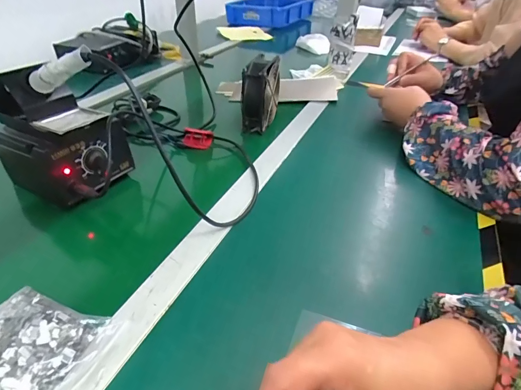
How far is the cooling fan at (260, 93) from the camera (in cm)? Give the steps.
Edge pixels: (262, 53), (257, 132)
Physical span ≈ 14.9 cm
Span in pixels = √((262 - 257)² + (132 - 53)²) = 79 px
Focal length ≈ 350 px
Distance = focal length × physical span / span in pixels = 350 × 14.9 / 79 = 66.0 cm
